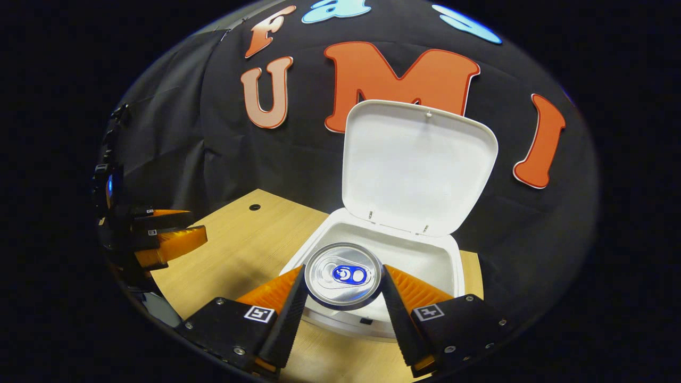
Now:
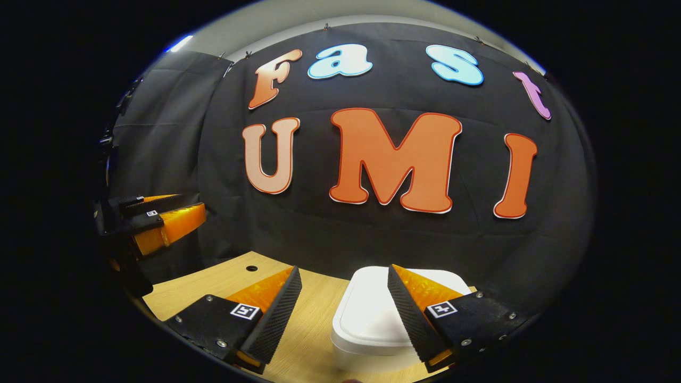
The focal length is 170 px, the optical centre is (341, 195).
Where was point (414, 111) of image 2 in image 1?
[420, 46]
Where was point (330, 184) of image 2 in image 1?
[325, 114]
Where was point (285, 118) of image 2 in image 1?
[279, 59]
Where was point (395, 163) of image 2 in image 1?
[397, 93]
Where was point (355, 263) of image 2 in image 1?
hidden
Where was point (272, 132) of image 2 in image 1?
[267, 72]
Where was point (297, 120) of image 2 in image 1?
[290, 58]
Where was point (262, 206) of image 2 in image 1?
[263, 142]
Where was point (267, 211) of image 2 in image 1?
[268, 148]
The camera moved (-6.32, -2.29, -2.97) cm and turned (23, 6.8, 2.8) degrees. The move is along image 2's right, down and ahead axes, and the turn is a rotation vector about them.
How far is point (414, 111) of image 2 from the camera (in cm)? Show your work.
Same point in image 1: (420, 46)
Lens distortion: too large to triangulate
Depth by eye ~ 34.3 cm
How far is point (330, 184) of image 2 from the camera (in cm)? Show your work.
Same point in image 1: (325, 114)
Lens distortion: too large to triangulate
Depth by eye ~ 46.5 cm
